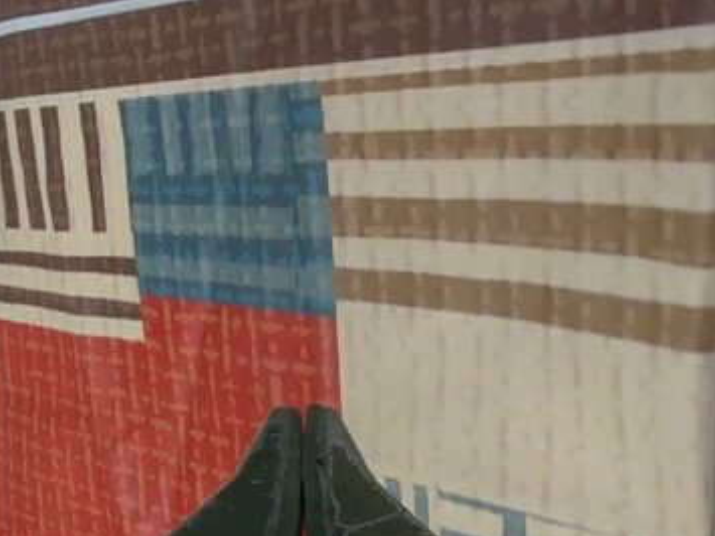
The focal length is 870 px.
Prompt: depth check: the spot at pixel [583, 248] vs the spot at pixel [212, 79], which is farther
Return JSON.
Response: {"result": "spot at pixel [212, 79]"}

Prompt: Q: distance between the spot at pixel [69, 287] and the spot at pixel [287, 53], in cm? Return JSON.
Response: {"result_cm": 16}

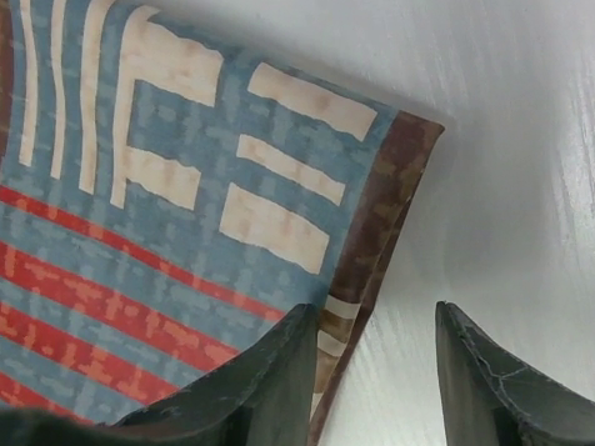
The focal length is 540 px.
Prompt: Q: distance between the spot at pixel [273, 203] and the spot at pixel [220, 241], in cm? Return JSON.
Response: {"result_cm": 2}

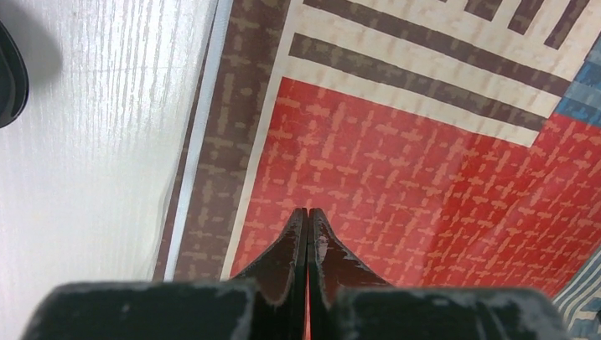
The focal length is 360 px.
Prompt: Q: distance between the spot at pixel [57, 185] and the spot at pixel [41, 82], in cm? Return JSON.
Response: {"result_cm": 5}

